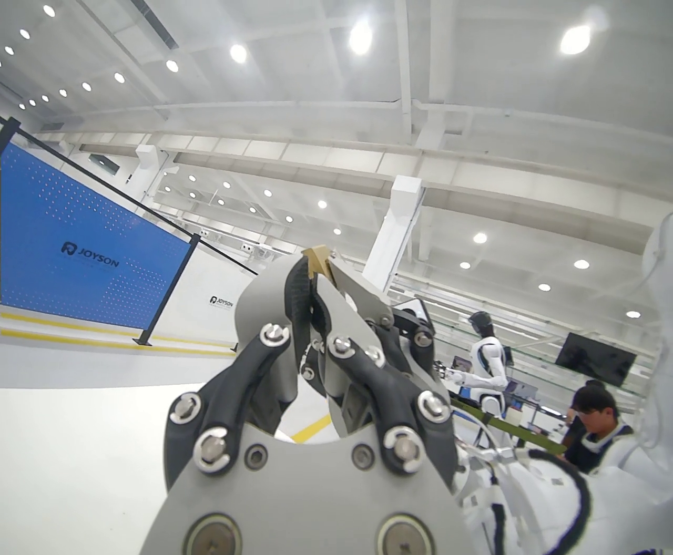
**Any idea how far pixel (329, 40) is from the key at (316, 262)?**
roughly 4.9 metres

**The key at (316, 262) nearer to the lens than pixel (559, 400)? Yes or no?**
yes

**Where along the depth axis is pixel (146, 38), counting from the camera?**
roughly 4.1 metres

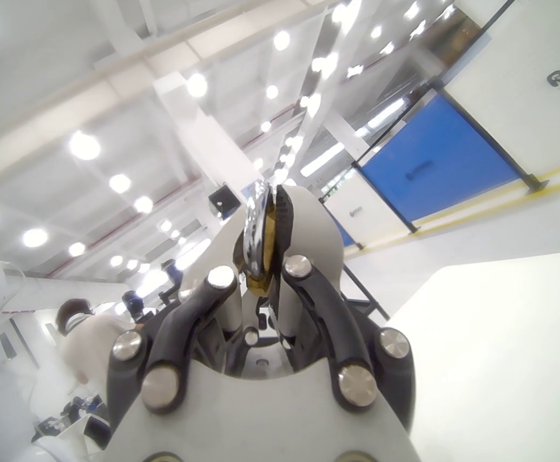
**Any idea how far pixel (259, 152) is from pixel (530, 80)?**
roughly 4.2 metres

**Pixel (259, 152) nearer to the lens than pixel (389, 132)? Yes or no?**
no

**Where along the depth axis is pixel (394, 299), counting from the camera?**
roughly 2.3 metres

